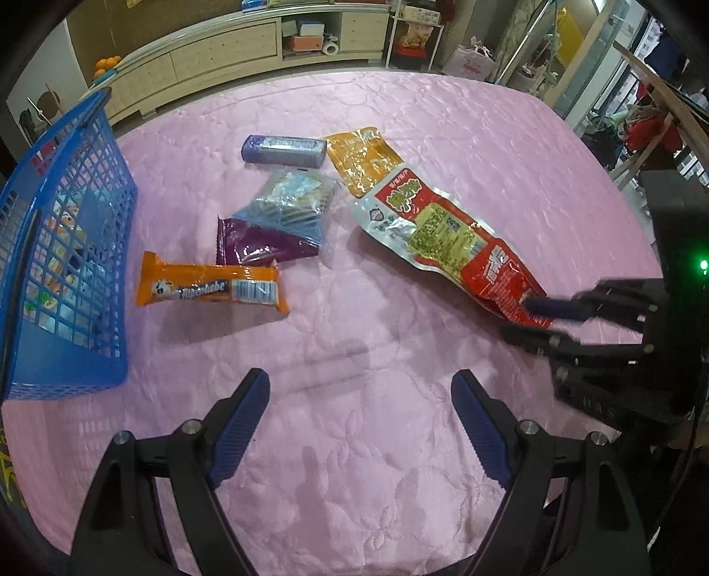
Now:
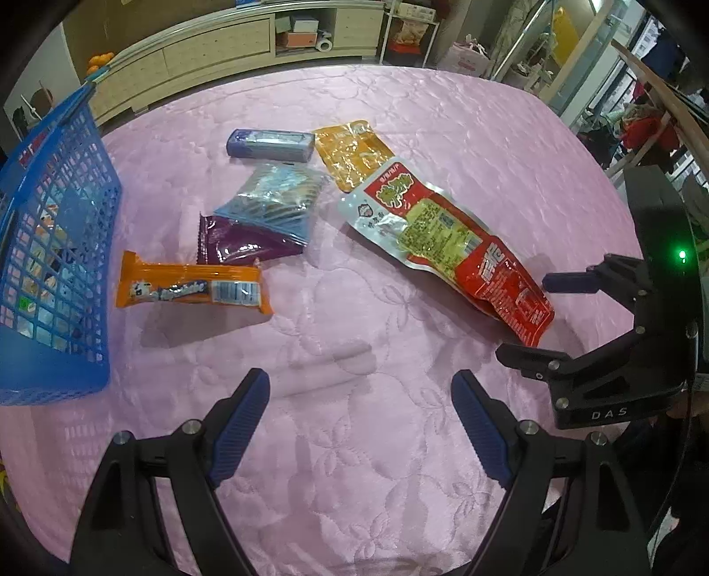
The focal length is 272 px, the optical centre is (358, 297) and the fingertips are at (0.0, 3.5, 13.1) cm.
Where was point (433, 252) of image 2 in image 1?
[440, 254]
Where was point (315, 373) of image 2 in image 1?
[329, 367]
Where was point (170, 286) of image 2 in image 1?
[191, 285]
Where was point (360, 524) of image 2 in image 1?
[370, 514]
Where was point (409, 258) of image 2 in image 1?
[418, 260]
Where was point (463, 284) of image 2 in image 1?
[469, 284]
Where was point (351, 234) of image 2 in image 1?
[363, 237]
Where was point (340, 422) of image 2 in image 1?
[353, 415]
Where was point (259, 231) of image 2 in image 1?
[275, 233]
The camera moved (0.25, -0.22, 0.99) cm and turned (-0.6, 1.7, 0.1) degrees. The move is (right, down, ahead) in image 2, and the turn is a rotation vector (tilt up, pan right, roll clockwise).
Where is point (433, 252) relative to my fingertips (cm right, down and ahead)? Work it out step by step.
Match in image 1: (440, 254)
Lens distortion: small
Corrected for the turn = (440, 254) rotated by (0.6, -1.7, -0.1) degrees = (431, 251)
Shift in x = 431 - 433 = -2 px, too small to triangulate
Depth by eye ≈ 17.8 cm
Right of the camera ≈ 5.0 cm
Down from the camera ≈ -3.1 cm
Offset = (right, down, depth) - fingertips = (5.0, -3.1, 17.8) - (0.0, 3.5, 13.1) = (5.0, -6.6, 4.7) cm
Between the fingers? no
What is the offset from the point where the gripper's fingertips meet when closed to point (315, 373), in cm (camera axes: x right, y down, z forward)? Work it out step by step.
Match in image 1: (329, 367)
Lens distortion: small
Corrected for the turn = (329, 367) rotated by (0.6, -1.7, -0.1) degrees = (321, 364)
Shift in y = 364 - 373 = -9 px, too small to triangulate
Depth by eye ≈ 14.7 cm
Right of the camera = (x - centre x) · depth / focal length = (315 - 358) · 14.7 / 272 = -2.3 cm
Down from the camera = (y - centre y) · depth / focal length = (373 - 297) · 14.7 / 272 = 4.1 cm
Offset = (right, down, depth) - fingertips = (-2.3, 4.1, 14.7) - (0.0, 3.5, 13.1) = (-2.3, 0.6, 1.6) cm
Between the fingers? maybe
